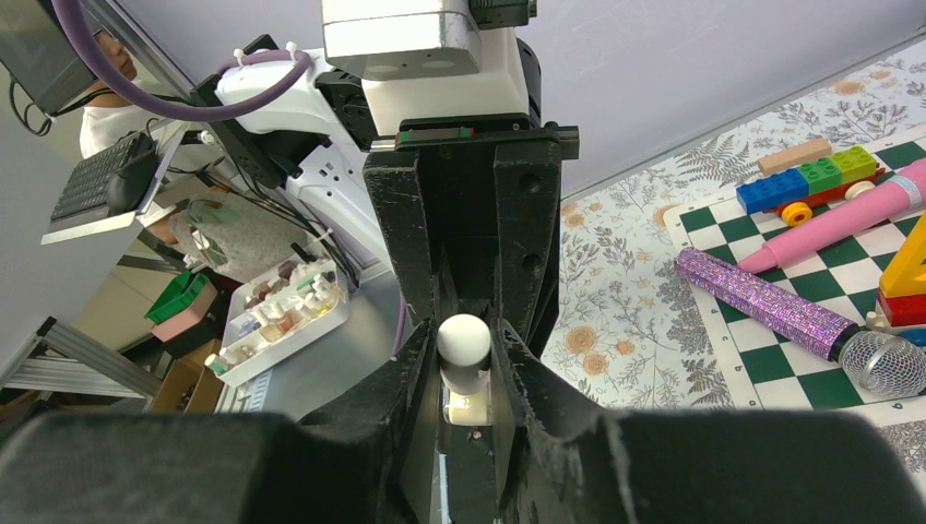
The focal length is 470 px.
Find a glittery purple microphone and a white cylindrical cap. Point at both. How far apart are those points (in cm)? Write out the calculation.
Glittery purple microphone: at (882, 360), depth ≈ 37.0 cm
White cylindrical cap: at (464, 338), depth ≈ 13.1 cm
Difference in the image plane ≈ 33.5 cm
Depth difference = 37.0 − 13.1 = 23.9 cm
Straight-line distance = √(difference in the image plane² + depth difference²) = √(33.5² + 23.9²) = 41.2 cm
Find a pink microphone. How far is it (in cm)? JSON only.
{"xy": [895, 197], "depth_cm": 47.1}
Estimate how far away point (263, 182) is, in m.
0.50
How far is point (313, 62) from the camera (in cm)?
34.0
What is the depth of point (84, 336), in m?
2.01
